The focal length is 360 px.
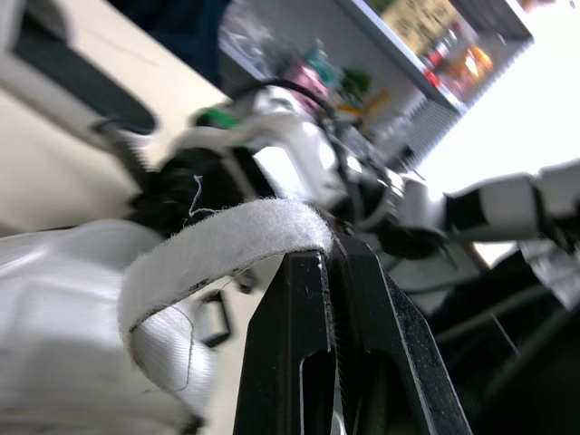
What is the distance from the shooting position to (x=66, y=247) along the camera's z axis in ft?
0.419

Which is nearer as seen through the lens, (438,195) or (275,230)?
(275,230)

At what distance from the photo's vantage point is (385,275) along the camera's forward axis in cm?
7.1

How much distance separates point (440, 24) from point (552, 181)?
136.1 centimetres

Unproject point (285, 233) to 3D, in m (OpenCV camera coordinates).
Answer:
(-0.001, 0.003, 0.075)

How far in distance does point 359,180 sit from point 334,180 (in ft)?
0.504

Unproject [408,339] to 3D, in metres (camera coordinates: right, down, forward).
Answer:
(0.020, 0.021, 0.061)

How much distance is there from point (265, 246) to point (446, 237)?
0.981 feet

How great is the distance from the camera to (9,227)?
19.2 centimetres

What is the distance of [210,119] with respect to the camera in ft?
0.664

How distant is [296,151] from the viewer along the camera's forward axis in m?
0.142

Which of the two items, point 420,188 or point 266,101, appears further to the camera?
point 420,188

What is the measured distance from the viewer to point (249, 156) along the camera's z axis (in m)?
0.143

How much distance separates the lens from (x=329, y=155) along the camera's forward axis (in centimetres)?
15.6

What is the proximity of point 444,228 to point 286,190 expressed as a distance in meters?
0.242

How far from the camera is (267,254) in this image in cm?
7.2
